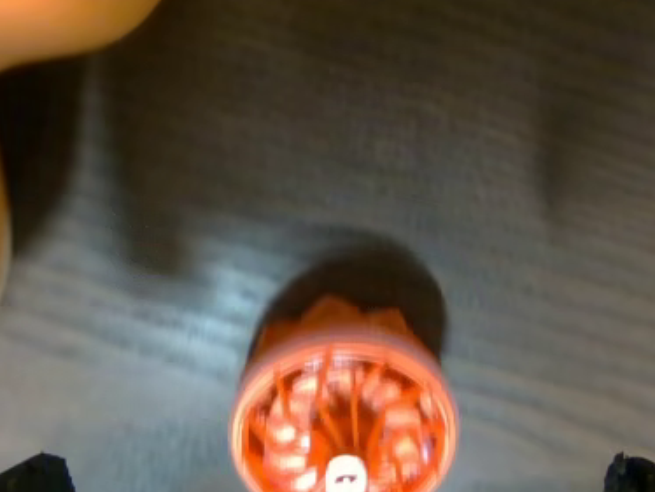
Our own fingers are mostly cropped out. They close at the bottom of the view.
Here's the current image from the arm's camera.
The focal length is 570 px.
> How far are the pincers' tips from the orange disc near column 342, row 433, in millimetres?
~28 millimetres.
